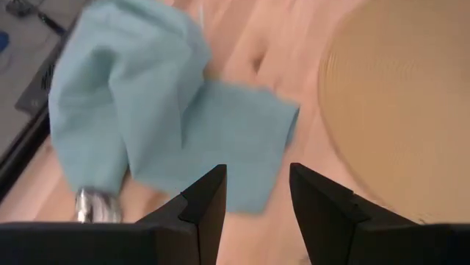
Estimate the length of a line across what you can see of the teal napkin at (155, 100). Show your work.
Physical size: about 28.6 cm
Edge pixels: (52, 87), (296, 119)
Size in pixels = sqrt((296 - 52)^2 + (119 - 87)^2) = 246 px
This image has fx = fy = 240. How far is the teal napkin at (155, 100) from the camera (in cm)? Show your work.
Depth = focal length * physical size / size in pixels = 240 * 28.6 / 246 = 27.9 cm
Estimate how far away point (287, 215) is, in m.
0.249
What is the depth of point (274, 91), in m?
0.303
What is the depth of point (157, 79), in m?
0.253
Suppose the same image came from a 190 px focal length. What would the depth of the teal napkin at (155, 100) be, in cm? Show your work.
Depth = focal length * physical size / size in pixels = 190 * 28.6 / 246 = 22.1 cm
